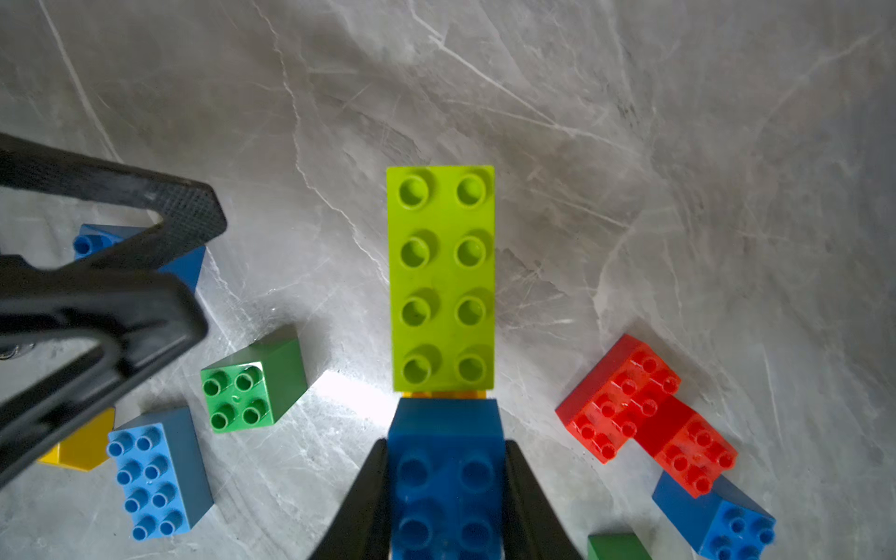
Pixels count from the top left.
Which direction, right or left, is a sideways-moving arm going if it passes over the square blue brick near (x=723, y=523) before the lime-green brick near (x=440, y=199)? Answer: left
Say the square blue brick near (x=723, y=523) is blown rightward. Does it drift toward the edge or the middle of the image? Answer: the edge
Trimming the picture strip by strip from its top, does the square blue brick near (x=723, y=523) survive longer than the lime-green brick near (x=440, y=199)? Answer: yes
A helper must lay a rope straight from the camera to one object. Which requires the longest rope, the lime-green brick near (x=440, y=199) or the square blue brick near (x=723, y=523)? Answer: the square blue brick
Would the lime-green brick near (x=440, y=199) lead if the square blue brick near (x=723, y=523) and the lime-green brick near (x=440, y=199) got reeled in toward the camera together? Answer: yes
